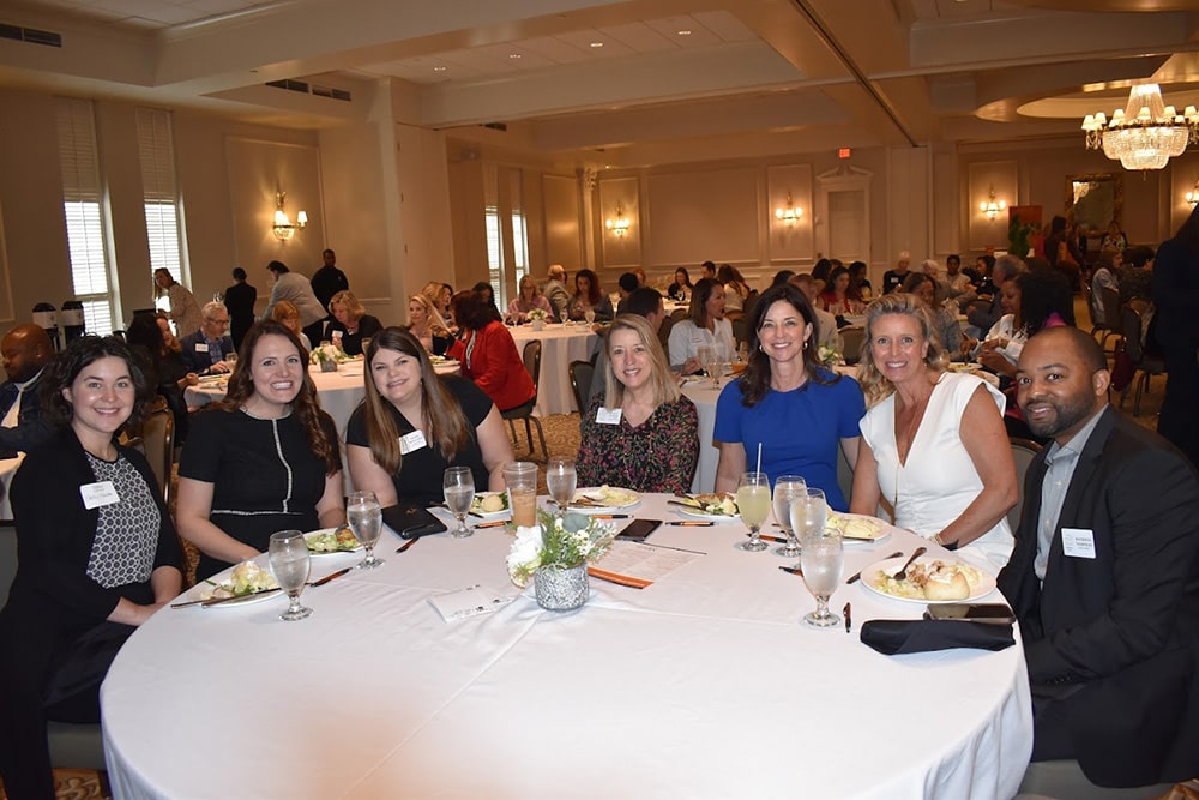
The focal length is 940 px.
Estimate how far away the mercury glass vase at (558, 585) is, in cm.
183.5
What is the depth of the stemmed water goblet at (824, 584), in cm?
164.6
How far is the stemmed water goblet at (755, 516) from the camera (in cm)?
213.7
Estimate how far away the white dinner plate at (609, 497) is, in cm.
260.7
